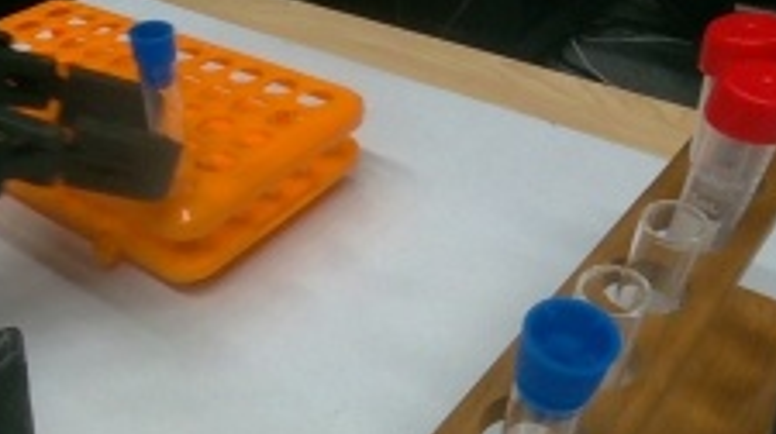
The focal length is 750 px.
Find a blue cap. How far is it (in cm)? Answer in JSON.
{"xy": [570, 335], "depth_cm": 13.0}
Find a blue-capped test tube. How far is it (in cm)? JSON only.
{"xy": [150, 32], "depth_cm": 26.6}
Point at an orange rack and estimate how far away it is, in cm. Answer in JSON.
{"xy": [274, 118], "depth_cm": 34.8}
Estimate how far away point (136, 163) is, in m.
0.267
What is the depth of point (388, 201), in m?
0.371
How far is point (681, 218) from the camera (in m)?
0.193
